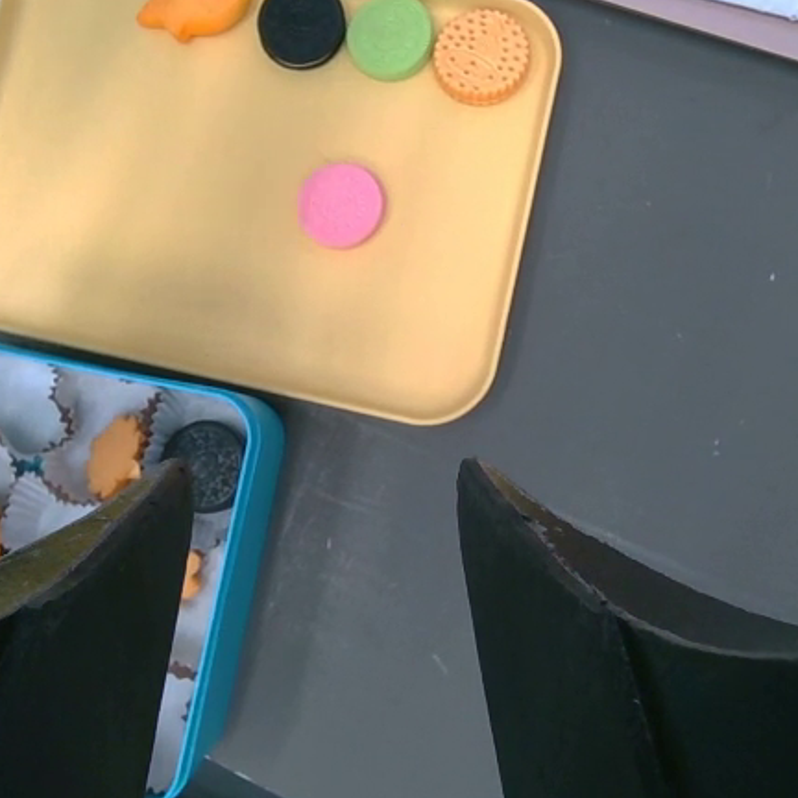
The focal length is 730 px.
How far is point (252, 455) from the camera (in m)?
0.317
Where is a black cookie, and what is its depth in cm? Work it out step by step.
Position in the image: (302, 15)
Edges: (258, 30), (344, 18)
Span in the image = sqrt((344 - 258)^2 + (30 - 18)^2) = 87 px
True span: about 4.5 cm
Distance = focal length * true span / span in the image = 730 * 4.5 / 87 = 37.8 cm
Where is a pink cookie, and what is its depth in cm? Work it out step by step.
Position in the image: (338, 194)
Edges: (341, 163), (341, 248)
Span in the image = 248 - 163 = 85 px
True span: about 4.5 cm
Distance = focal length * true span / span in the image = 730 * 4.5 / 85 = 38.6 cm
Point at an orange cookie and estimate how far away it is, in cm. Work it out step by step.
Position in the image: (483, 48)
Edges: (433, 57), (529, 57)
Span in the image = 529 - 433 = 96 px
True span: about 4.8 cm
Distance = focal length * true span / span in the image = 730 * 4.8 / 96 = 36.5 cm
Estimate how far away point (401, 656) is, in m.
0.350
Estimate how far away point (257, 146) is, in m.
0.383
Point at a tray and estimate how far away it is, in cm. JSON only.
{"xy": [117, 215], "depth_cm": 39.0}
